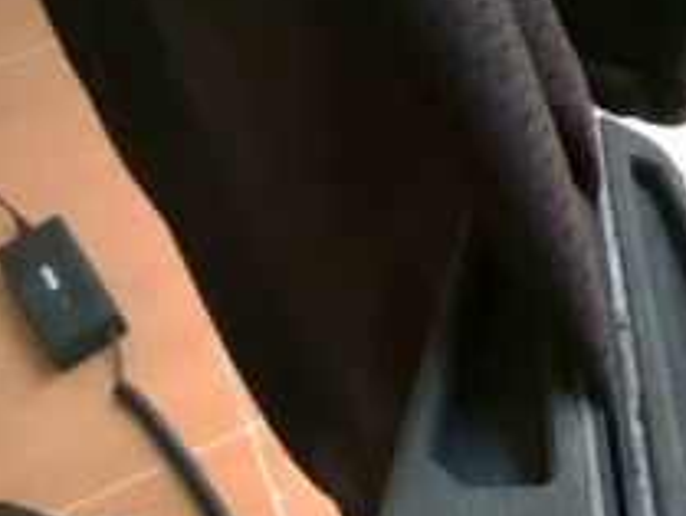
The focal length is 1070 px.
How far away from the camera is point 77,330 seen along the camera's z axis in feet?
4.54

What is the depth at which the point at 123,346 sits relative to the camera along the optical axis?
1405 millimetres

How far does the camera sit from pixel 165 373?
1365mm

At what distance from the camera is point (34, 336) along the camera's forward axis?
1.45m
